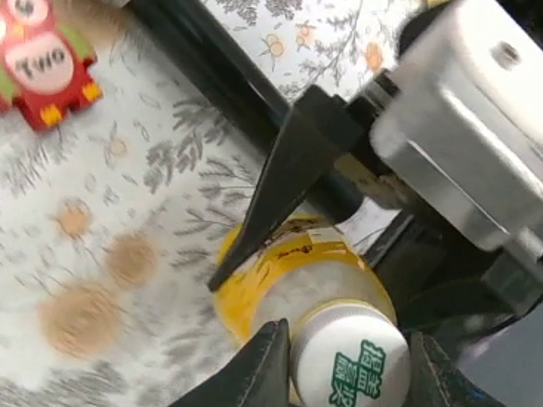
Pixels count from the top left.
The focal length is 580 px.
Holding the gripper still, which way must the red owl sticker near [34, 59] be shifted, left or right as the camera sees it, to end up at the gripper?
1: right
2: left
1
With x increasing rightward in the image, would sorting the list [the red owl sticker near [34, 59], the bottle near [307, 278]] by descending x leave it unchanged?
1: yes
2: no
2
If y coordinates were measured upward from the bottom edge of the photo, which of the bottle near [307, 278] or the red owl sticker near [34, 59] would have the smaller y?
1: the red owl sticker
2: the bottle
2
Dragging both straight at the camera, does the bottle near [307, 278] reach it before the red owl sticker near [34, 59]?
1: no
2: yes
2
